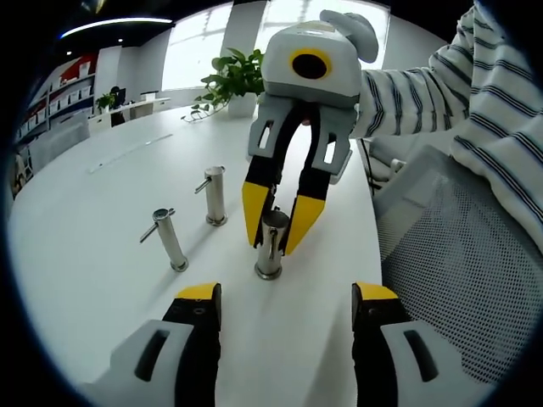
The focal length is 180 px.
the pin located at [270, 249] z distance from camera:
13.4cm.
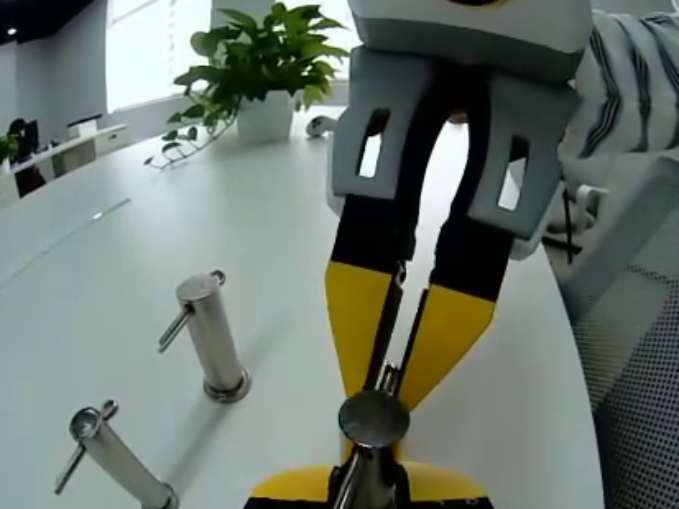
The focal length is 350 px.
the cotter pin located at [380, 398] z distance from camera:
9.0cm.
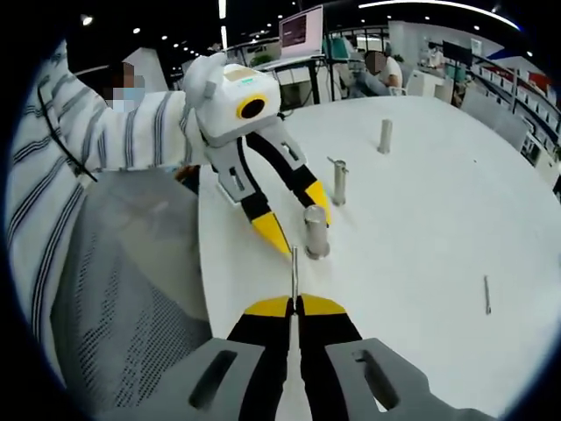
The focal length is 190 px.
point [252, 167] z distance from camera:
33.7cm.
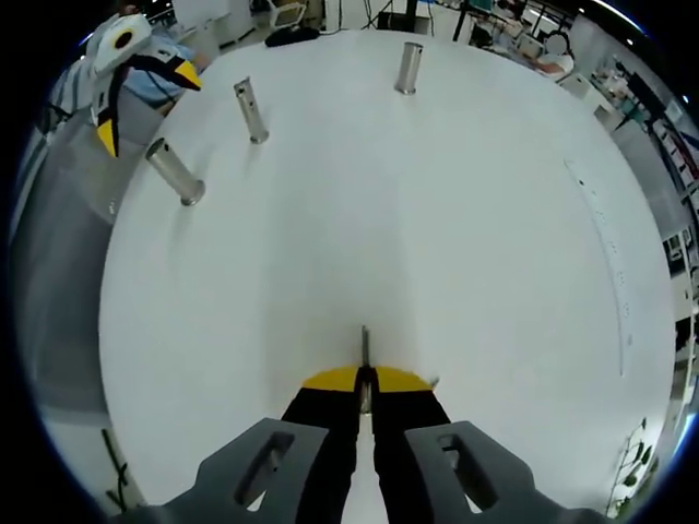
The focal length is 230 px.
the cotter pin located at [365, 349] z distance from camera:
12.4cm.
